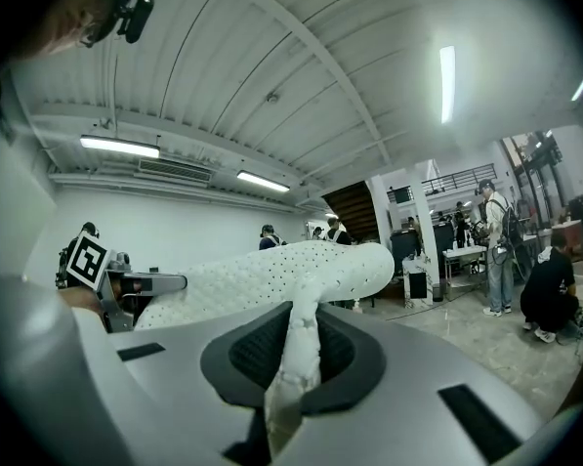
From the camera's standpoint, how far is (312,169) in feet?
9.735

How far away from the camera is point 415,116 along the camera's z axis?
1398 mm

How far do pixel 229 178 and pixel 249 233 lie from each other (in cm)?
139.1

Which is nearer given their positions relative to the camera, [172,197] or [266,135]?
[266,135]

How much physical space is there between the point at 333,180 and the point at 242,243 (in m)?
2.672

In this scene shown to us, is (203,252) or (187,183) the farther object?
(203,252)

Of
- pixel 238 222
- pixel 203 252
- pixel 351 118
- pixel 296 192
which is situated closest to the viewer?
pixel 351 118

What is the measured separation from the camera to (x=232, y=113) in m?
1.472

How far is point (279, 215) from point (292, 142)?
2511 millimetres

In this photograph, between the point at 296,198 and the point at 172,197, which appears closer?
the point at 172,197

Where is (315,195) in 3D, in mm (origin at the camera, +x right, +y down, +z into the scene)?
(636, -977, 3781)

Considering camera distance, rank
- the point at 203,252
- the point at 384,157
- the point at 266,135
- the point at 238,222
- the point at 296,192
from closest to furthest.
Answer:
the point at 266,135
the point at 384,157
the point at 203,252
the point at 238,222
the point at 296,192

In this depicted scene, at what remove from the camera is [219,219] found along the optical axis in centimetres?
316.5

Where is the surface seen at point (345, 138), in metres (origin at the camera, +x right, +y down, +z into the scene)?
(0.849, -1.528, 2.051)

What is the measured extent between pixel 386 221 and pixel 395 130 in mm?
2105

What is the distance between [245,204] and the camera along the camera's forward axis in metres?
3.607

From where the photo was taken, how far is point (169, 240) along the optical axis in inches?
94.04

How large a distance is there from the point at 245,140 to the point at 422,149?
125.74 inches

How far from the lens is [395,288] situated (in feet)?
7.708

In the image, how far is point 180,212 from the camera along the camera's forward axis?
2594mm

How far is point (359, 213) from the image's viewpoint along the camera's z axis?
4023mm

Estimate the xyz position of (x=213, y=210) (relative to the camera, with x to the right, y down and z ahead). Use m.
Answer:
(-1.740, -0.495, 3.089)

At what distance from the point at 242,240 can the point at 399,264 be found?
3514 millimetres
